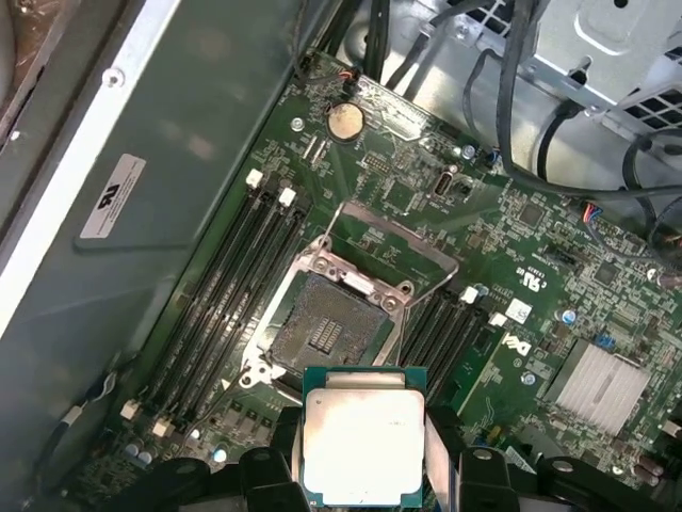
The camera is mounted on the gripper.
Distance of the cpu seen at (x=362, y=442) from the lens? Answer in inches. Digits only. 6
How far from the camera would you say the open socket seen at (x=331, y=325) is? Answer in inches. Digits only. 10
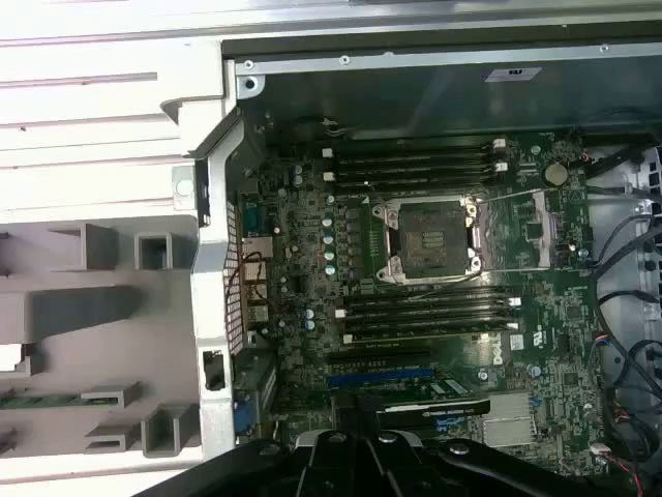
Distance of the socket seen at (x=429, y=240) from the lens? Answer in inches. Digits only. 14
How far from the camera would you say the spot at (x=542, y=384) is? Answer in inches. Digits only. 14
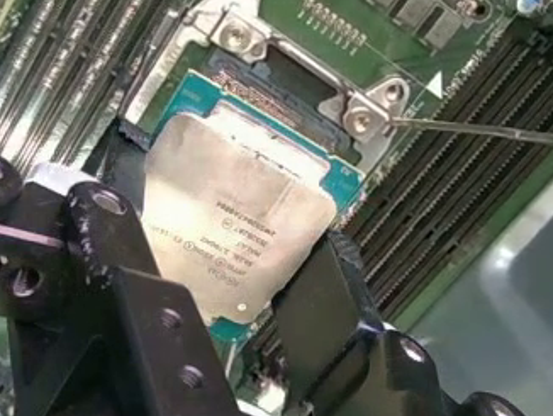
Distance of the cpu seen at (x=253, y=208) from the lens? Answer in inches. Digits only. 6
How far from the camera would you say the spot at (x=212, y=26) is? Answer in inches. Digits only. 8
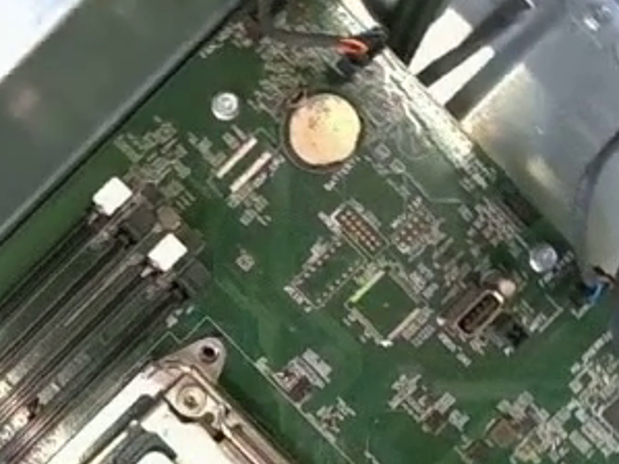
Distance of the spot at (x=570, y=199) from the lens? Answer in inches. Digits only. 10
How far from the camera would you say the spot at (x=133, y=177) is? Answer in inches. Digits only. 9
